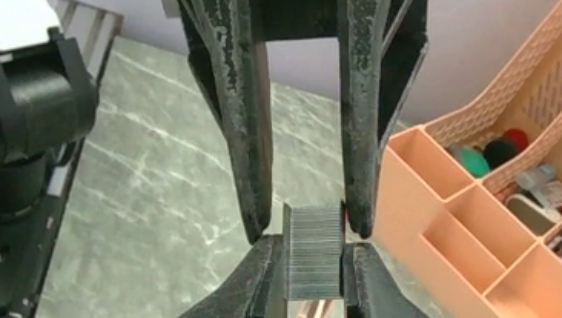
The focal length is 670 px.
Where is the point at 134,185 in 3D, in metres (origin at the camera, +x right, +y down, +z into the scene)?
(-0.127, 0.023, 0.597)

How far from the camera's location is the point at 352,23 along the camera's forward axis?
0.144m

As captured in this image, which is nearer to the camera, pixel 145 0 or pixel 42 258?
pixel 42 258

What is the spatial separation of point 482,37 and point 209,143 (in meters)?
0.354

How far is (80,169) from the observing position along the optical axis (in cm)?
58.9

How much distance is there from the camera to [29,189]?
0.503 meters

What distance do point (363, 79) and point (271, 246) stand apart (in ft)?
0.134

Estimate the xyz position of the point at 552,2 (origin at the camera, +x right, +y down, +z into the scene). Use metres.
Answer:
(0.315, -0.182, 0.749)

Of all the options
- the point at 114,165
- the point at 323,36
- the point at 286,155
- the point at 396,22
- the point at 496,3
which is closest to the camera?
the point at 396,22

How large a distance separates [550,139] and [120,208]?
472 millimetres

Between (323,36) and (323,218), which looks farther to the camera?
(323,36)

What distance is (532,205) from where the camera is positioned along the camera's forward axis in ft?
2.431

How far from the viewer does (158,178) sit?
61.2 centimetres

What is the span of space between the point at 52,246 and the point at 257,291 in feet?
1.473

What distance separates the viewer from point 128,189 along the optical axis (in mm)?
592

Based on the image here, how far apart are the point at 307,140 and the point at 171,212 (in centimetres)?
19.9

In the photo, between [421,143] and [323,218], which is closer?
[323,218]

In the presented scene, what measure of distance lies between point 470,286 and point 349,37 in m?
0.496

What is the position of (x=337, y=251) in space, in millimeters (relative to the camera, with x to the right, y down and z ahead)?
(12, 20, 142)

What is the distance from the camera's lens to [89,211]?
0.560 metres

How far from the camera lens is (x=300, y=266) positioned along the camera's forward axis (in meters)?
0.141

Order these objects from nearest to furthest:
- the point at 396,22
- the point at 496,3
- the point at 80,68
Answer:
the point at 396,22 < the point at 80,68 < the point at 496,3

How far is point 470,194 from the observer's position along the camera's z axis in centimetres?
62.8
